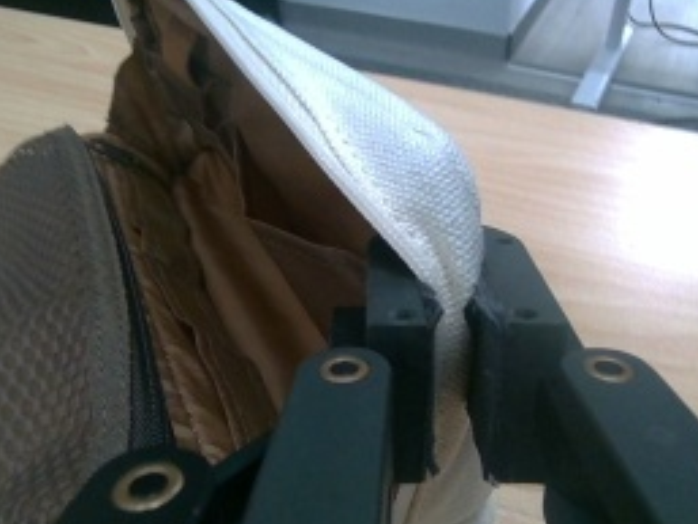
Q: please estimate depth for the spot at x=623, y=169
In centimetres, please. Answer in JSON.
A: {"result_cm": 27.7}
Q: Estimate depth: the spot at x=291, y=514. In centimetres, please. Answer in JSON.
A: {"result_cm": 5.1}
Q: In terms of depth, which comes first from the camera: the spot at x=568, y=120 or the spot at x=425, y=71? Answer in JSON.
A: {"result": "spot at x=568, y=120"}
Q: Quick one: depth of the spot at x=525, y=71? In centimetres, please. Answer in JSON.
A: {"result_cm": 150.4}
